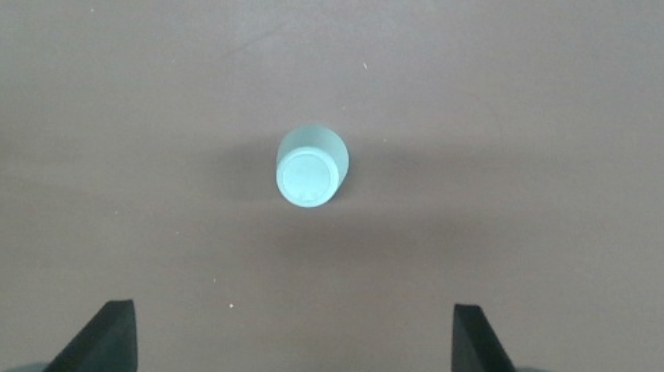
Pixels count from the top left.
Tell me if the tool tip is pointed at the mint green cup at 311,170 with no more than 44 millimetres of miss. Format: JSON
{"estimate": true}
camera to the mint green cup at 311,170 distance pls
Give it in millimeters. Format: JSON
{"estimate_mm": 476}
